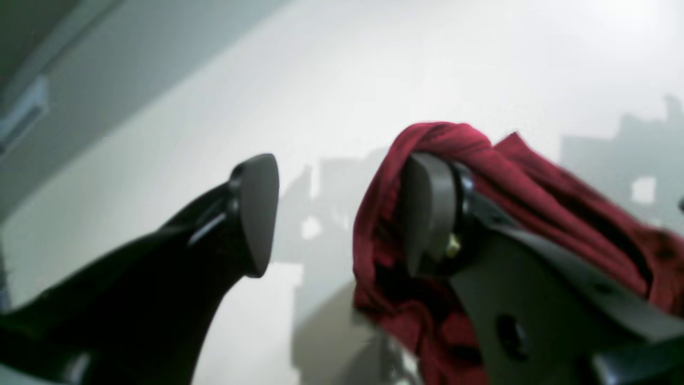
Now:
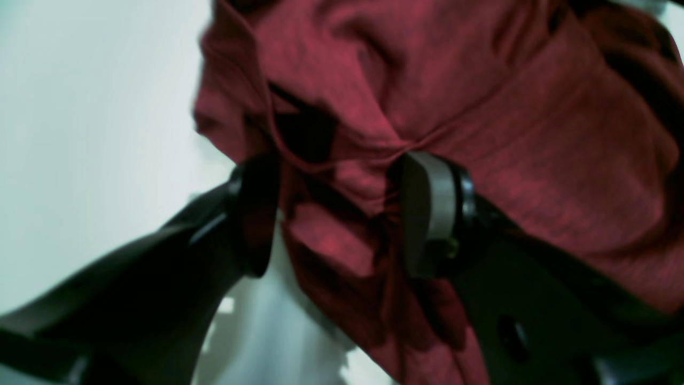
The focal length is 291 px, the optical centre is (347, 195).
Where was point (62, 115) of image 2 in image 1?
[278, 230]
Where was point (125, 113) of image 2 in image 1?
[318, 237]
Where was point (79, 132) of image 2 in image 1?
[287, 243]
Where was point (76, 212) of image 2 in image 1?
[275, 292]
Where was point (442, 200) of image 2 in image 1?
moved
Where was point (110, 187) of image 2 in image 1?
[300, 281]
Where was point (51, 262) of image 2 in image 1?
[251, 320]
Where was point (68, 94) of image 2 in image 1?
[284, 219]
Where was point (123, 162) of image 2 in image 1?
[311, 267]
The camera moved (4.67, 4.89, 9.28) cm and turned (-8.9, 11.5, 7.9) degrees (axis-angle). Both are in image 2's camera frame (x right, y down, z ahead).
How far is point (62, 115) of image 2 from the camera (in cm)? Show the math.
Same point in image 1: (278, 230)
Lens distortion: small
Without the rotation = (278, 230) rotated by (8.9, -11.5, -7.9) degrees = (216, 199)
Shift in x = 216 - 62 = 154 px
Pixels from centre = 216 - 347 = -131 px
Depth = (focal length * move right - pixels from centre * move ahead) / shift = (291 * 4.67 - (-131) * 9.28) / 154 = (1358.97 - (-1215.68)) / 154 = 2574.65 / 154 = 16.7 cm
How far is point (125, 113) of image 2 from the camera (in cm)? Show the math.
Same point in image 1: (318, 237)
Lens distortion: small
Without the rotation = (318, 237) rotated by (8.9, -11.5, -7.9) degrees = (261, 200)
Shift in x = 261 - 125 = 136 px
Pixels from centre = 261 - 347 = -86 px
Depth = (focal length * move right - pixels from centre * move ahead) / shift = (291 * 4.67 - (-86) * 9.28) / 136 = (1358.97 - (-798.08)) / 136 = 2157.05 / 136 = 15.9 cm
